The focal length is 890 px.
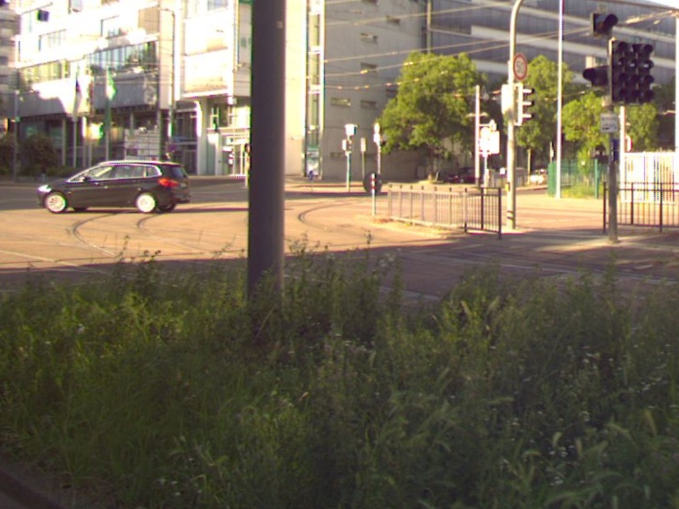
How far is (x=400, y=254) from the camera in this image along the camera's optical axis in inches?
607

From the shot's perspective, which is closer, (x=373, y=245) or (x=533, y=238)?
(x=373, y=245)

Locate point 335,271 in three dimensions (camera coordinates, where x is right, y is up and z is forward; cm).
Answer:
(-3, -23, 1301)

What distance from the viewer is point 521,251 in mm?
15221

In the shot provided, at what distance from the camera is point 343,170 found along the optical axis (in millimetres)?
74073

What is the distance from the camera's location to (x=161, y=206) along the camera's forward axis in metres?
29.1

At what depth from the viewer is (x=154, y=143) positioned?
7321cm

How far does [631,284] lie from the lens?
35.9ft

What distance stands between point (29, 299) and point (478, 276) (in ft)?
17.6

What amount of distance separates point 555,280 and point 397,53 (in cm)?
6878

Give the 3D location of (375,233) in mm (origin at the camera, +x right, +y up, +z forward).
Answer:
(208, 115, 5052)

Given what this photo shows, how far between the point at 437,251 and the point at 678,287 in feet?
18.7

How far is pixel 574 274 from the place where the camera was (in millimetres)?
12180

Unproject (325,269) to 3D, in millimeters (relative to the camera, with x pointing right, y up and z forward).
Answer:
(-170, -200, 13203)

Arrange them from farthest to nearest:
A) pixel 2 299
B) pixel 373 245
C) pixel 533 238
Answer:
pixel 533 238 > pixel 2 299 > pixel 373 245

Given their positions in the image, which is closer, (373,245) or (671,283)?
(373,245)

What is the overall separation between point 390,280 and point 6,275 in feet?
17.1

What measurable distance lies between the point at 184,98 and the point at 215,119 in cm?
304

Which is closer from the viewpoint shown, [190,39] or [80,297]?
[80,297]

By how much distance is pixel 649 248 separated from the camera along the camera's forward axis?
1441 centimetres

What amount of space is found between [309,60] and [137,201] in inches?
1824

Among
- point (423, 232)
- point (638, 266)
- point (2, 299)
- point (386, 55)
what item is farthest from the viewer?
point (386, 55)

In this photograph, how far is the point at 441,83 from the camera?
7088 cm
